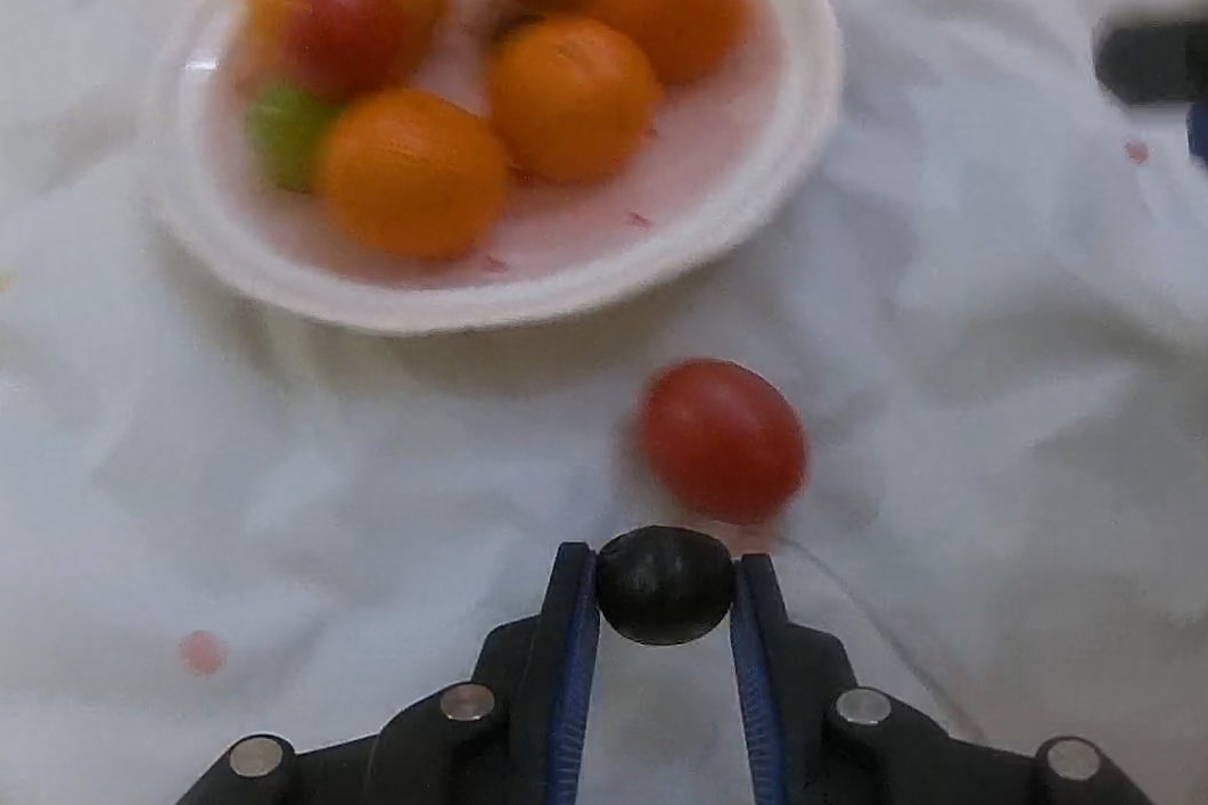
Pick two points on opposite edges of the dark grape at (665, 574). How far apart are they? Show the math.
Physical size ≈ 2.0 cm
Edges: (665, 526), (665, 647)
Apparent size = 647 - 526 = 121 px
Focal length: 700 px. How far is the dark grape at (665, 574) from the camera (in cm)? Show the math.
Distance from the camera = focal length · physical size / apparent size = 700 · 2.0 / 121 = 11.6 cm
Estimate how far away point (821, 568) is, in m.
0.158
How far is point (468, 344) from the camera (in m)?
0.161
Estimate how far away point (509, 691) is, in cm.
8.2
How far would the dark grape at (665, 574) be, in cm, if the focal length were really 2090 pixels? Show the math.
Distance from the camera = focal length · physical size / apparent size = 2090 · 2.0 / 121 = 34.5 cm
